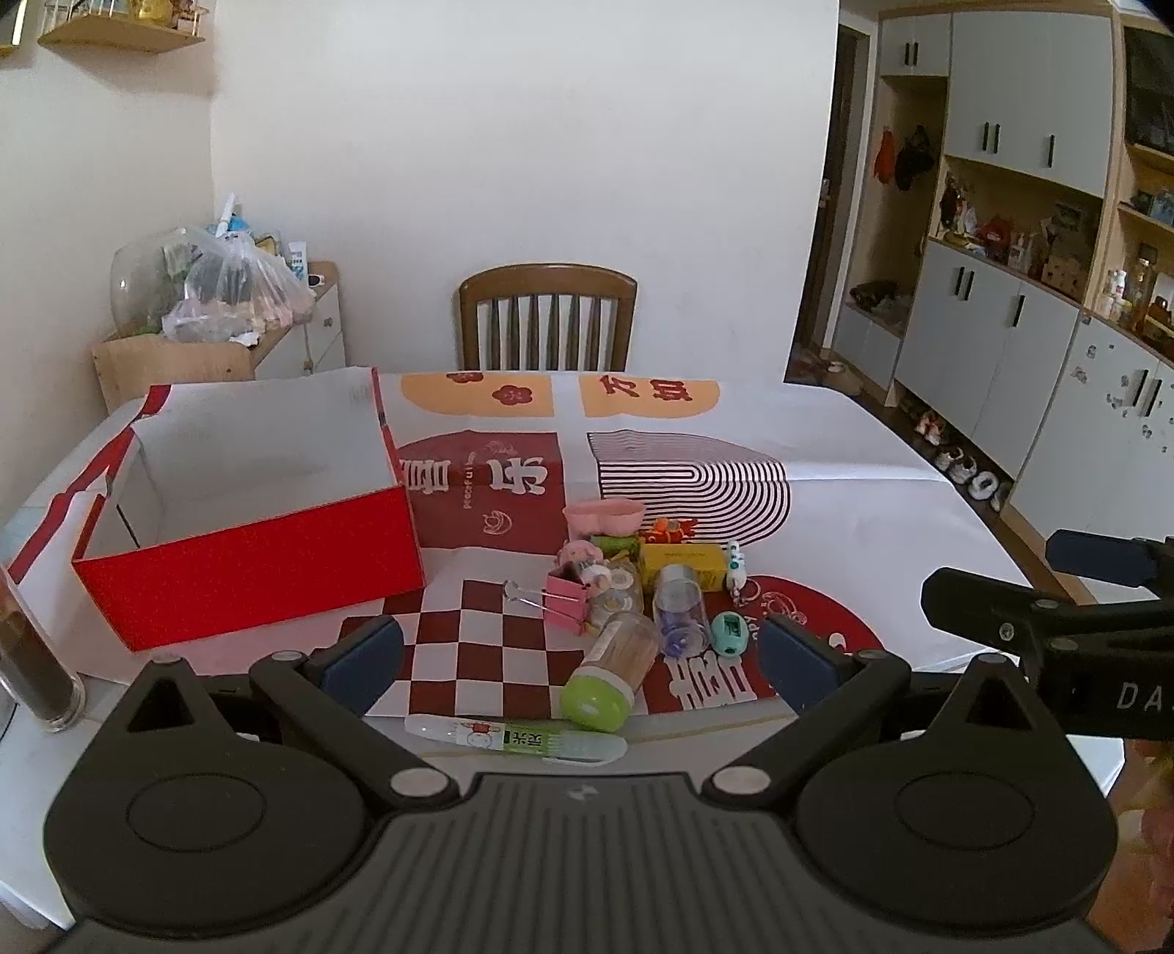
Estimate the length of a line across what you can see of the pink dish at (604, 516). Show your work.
Actual span: about 6.8 cm
Edge pixels: (566, 521), (643, 515)
Span in pixels = sqrt((643 - 566)^2 + (521 - 515)^2) = 77 px
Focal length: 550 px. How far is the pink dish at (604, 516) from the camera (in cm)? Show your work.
Distance from the camera = focal length * actual span / span in pixels = 550 * 6.8 / 77 = 48.6 cm
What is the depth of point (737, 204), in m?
1.260
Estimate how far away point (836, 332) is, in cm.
296.1
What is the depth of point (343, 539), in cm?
36.2
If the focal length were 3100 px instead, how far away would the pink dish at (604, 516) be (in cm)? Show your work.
Distance from the camera = focal length * actual span / span in pixels = 3100 * 6.8 / 77 = 273.8 cm
